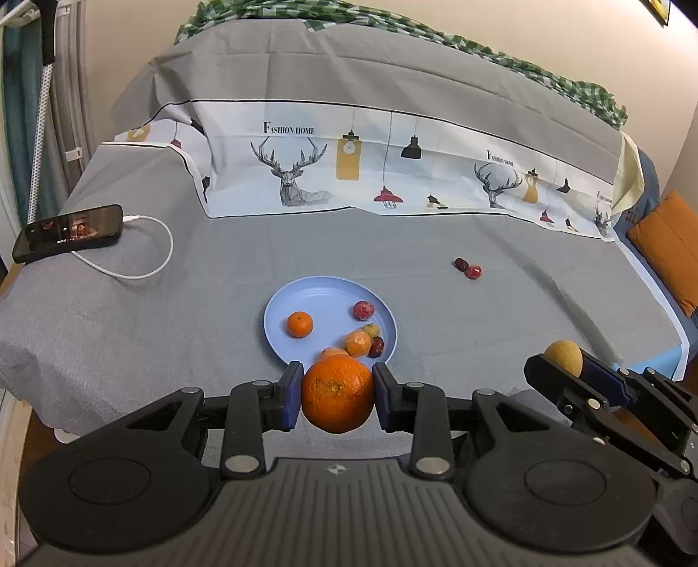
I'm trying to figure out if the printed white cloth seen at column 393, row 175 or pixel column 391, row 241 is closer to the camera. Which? pixel column 391, row 241
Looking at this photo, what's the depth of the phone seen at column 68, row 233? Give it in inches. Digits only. 11.4
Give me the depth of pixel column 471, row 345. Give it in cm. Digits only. 51.0
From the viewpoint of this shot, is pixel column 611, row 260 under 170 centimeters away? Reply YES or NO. YES.
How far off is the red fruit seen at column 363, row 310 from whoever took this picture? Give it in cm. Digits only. 50.0
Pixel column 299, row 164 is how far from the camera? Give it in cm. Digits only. 75.3
